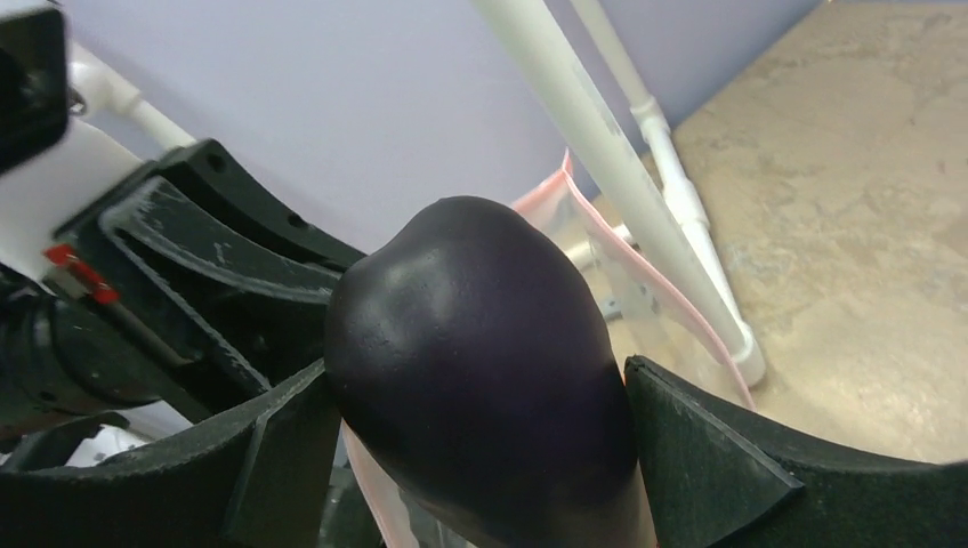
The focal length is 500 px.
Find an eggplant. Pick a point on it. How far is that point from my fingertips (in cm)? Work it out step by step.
Where the fingertips would meet: at (486, 368), depth ≈ 14.8 cm
Eggplant: at (472, 370), depth ≈ 10.7 cm
Forward = object depth - fingertip depth = 10.7 - 14.8 = -4.1 cm
Right of the fingertips ≈ -0.3 cm
Down from the fingertips ≈ -0.7 cm
Total distance = √(forward² + right² + down²) = √((-4.1)² + (-0.3)² + (-0.7)²) = 4.2 cm
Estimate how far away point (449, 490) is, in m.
0.112
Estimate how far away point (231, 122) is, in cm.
48.9
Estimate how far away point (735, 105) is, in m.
0.589
